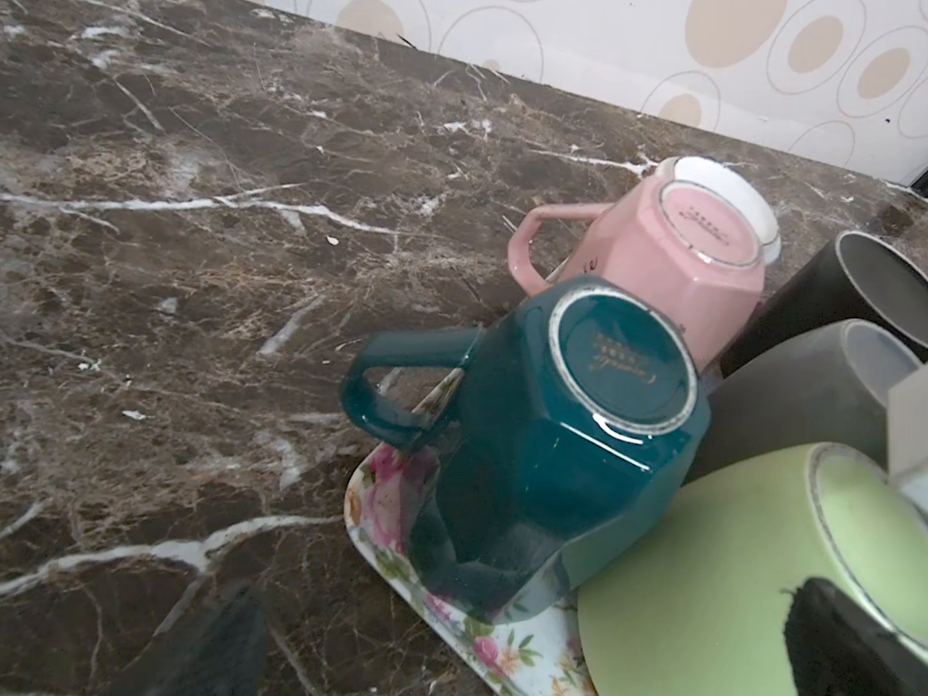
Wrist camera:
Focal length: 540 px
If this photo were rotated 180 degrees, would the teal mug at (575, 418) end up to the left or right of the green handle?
left
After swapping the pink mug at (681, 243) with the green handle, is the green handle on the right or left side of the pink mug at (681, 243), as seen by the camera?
right
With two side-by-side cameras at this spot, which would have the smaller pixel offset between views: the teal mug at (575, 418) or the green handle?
the green handle
